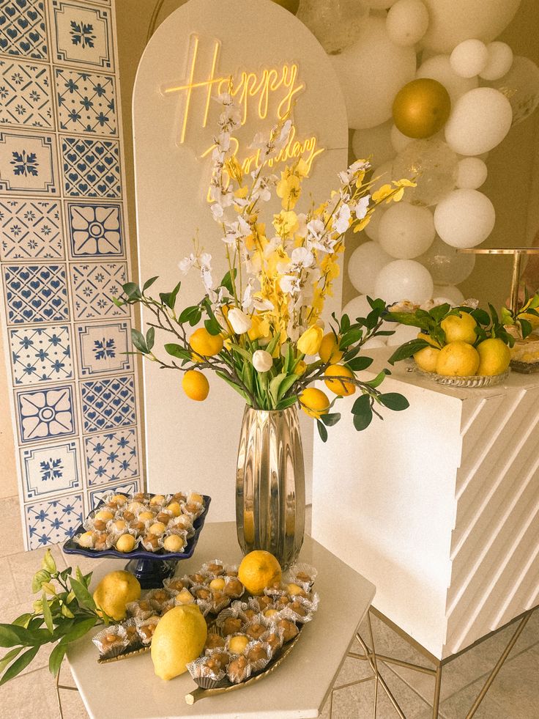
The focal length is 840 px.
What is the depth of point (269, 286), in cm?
140.2
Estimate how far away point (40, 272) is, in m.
2.35
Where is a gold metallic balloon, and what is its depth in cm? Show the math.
Pixel: (421, 108)
Edges: (403, 134), (439, 82)
Span in the image = sqrt((439 - 403)^2 + (134 - 82)^2) = 63 px
True span ≈ 19.0 cm
Depth = focal length * true span / span in the image = 840 * 19.0 / 63 = 253.3 cm
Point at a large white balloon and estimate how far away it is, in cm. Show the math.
Pixel: (372, 74)
Edges: (362, 128), (384, 20)
Span in the image = sqrt((384 - 362)^2 + (128 - 20)^2) = 110 px
True span ≈ 33.9 cm
Depth = focal length * true span / span in the image = 840 * 33.9 / 110 = 258.9 cm
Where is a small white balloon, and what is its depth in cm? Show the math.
Pixel: (478, 121)
Edges: (452, 149), (503, 95)
Span in the image = sqrt((503 - 452)^2 + (149 - 95)^2) = 74 px
True span ≈ 22.3 cm
Depth = focal length * true span / span in the image = 840 * 22.3 / 74 = 253.1 cm
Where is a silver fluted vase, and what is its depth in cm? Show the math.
Pixel: (271, 484)
Edges: (269, 412), (283, 567)
Span in the image = sqrt((283 - 269)^2 + (567 - 412)^2) = 156 px
True span ≈ 28.1 cm
Depth = focal length * true span / span in the image = 840 * 28.1 / 156 = 151.3 cm
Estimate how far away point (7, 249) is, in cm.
228.8
